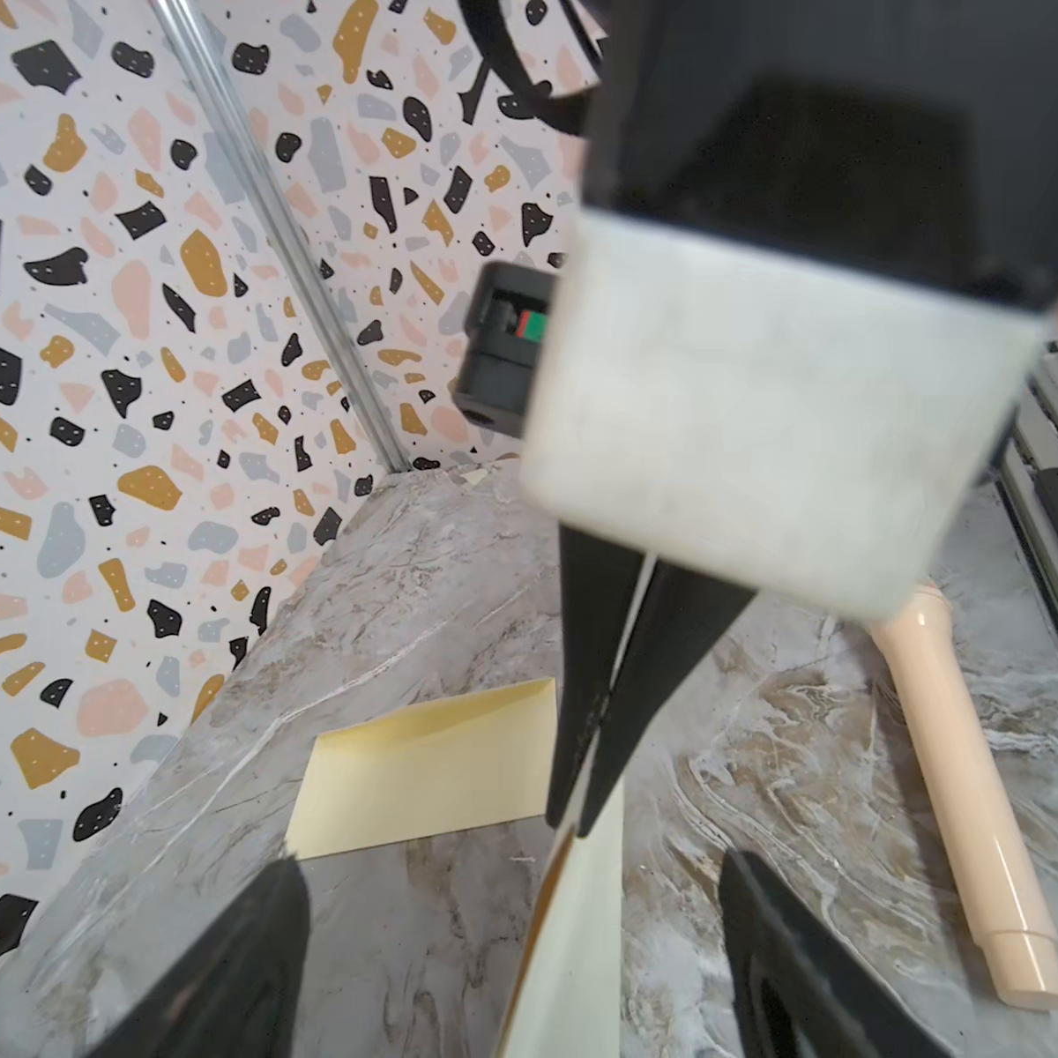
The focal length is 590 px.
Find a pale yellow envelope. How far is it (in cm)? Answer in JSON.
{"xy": [447, 765], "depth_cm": 45.3}
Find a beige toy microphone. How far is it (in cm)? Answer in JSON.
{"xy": [1017, 938], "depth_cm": 24.9}
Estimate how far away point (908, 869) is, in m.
0.307
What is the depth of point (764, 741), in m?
0.384
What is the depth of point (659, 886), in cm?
34.0
